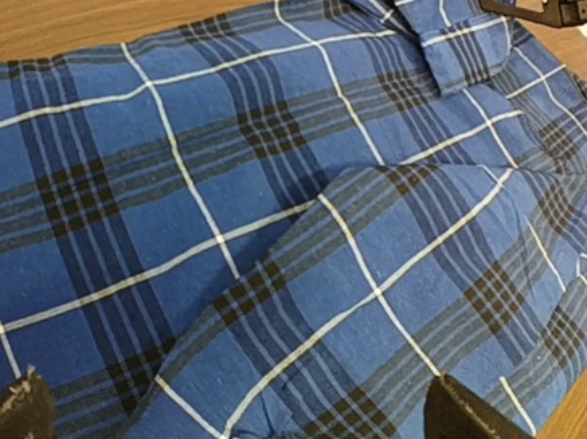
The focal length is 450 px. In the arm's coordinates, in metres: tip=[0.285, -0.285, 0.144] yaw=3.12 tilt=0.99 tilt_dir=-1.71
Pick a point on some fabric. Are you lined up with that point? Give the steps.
Fabric: pixel (253, 219)
Where the gripper would land if it went straight down: (193, 414)
Error right in the picture ≈ 0.029 m
Error up in the picture ≈ 0.106 m
Picture right, in the arm's axes = (cos(yaw), sin(yaw)) = (cos(3.12), sin(3.12)) = (-1.000, 0.022)
Picture up, in the arm's axes = (-sin(yaw), cos(yaw)) = (-0.022, -1.000)
Move = error right × picture right + error up × picture up = 0.029 × (-1.000, 0.022) + 0.106 × (-0.022, -1.000) = (-0.031, -0.105) m
New position = tip + move = (0.285, -0.285) + (-0.031, -0.105) = (0.254, -0.390) m
Length of the move = √((-0.031)² + (-0.105)²) = 0.109 m
Lined up (within 0.02 m)? 0.109 ≥ 0.02, so no
